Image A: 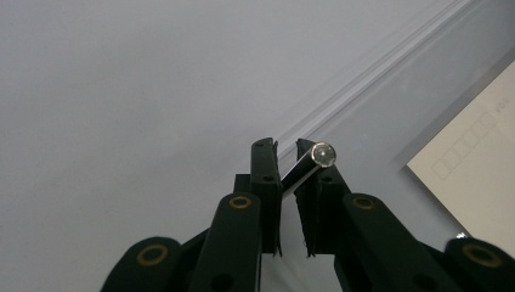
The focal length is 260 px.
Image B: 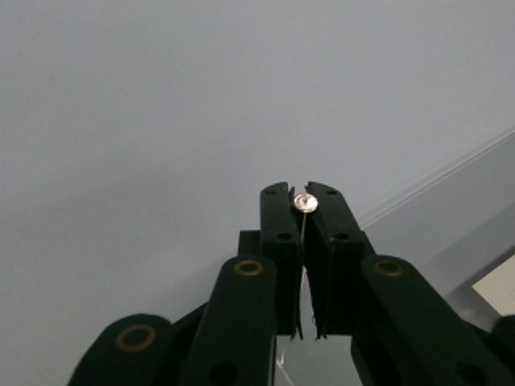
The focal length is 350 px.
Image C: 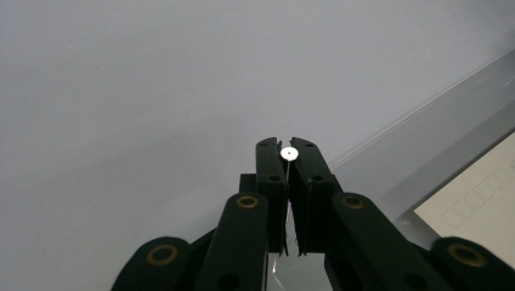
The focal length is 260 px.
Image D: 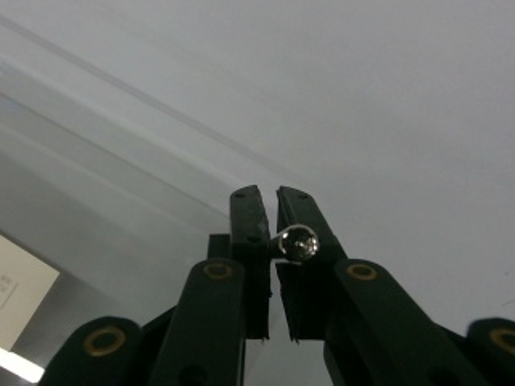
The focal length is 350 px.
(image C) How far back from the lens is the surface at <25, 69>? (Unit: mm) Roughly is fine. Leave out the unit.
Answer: 143
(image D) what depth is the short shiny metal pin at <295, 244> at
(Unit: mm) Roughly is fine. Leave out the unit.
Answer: 77
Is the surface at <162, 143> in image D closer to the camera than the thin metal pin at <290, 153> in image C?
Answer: No.
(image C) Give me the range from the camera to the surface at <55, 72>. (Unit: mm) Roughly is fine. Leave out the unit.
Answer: 146
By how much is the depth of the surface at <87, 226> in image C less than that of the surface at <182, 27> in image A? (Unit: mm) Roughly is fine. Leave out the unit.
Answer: 37
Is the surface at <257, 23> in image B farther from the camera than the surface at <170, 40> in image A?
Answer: Yes.
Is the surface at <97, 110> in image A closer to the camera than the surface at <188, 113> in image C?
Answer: Yes.
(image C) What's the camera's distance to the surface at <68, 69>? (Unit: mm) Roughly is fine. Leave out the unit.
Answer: 149
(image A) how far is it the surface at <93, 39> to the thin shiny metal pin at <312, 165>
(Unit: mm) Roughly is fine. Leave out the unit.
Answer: 144
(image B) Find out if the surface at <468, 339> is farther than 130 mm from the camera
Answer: No.
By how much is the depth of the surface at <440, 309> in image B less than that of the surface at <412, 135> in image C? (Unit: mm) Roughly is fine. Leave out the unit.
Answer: 126
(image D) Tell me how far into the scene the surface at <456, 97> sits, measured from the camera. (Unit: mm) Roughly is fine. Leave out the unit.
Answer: 171
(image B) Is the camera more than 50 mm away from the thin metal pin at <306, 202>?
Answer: Yes.
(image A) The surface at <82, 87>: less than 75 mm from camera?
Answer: No.
